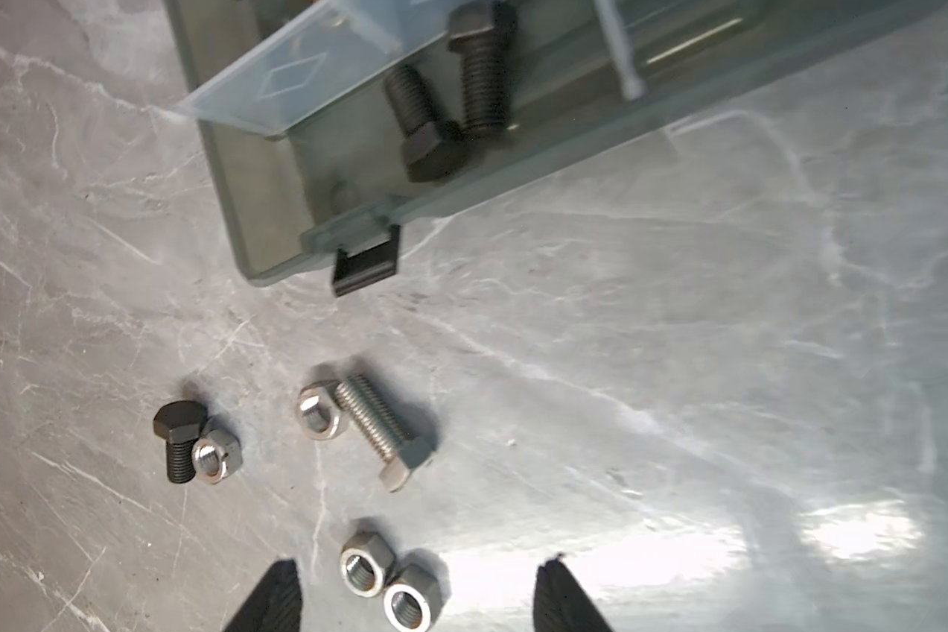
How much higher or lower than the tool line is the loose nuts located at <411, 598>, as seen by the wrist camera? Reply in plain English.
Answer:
5.1 inches down.
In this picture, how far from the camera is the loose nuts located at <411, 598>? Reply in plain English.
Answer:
That's 9.2 inches.
